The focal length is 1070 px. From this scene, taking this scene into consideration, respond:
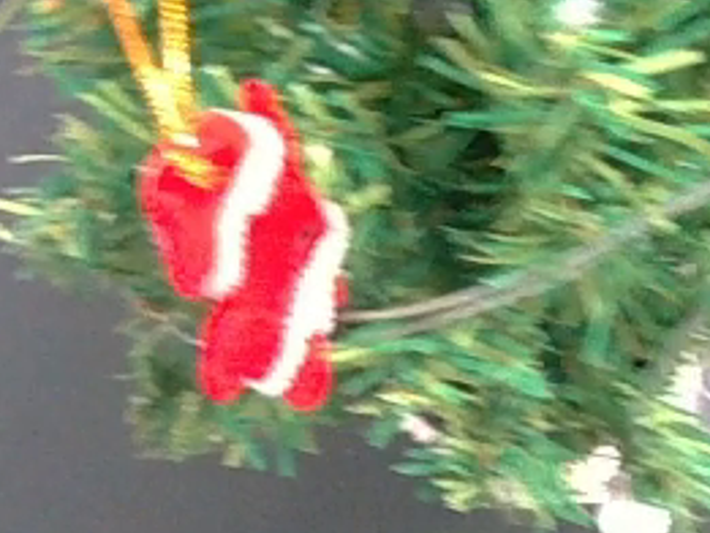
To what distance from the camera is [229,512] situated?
39.9cm

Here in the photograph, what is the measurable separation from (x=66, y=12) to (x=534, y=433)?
11.0 centimetres

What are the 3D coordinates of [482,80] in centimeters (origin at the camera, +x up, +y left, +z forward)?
(2.8, -1.9, 16.3)

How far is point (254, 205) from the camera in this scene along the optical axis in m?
0.152

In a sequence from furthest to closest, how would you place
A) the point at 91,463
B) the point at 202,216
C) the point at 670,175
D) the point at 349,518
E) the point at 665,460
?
1. the point at 91,463
2. the point at 349,518
3. the point at 665,460
4. the point at 670,175
5. the point at 202,216

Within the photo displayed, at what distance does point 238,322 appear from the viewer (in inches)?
6.15

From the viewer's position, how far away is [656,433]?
19.4 centimetres

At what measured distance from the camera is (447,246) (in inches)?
7.34

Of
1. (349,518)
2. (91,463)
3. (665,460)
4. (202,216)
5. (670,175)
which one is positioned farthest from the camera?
(91,463)

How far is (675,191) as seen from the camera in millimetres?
170

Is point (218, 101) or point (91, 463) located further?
point (91, 463)

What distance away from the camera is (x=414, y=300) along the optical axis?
18.5 centimetres

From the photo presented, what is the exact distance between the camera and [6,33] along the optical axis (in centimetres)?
55.2

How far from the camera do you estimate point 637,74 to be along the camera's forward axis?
162mm

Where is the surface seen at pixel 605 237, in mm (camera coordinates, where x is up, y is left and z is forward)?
(5, -40, 171)

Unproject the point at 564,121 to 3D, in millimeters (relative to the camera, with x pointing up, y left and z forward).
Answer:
(22, -32, 162)

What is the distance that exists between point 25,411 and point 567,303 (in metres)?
0.316

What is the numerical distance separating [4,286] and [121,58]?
31.3cm

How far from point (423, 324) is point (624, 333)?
37mm

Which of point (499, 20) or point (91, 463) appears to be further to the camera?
point (91, 463)

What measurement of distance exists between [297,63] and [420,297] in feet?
0.142

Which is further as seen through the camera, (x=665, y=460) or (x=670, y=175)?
(x=665, y=460)

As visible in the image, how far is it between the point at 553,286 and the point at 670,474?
0.050 m
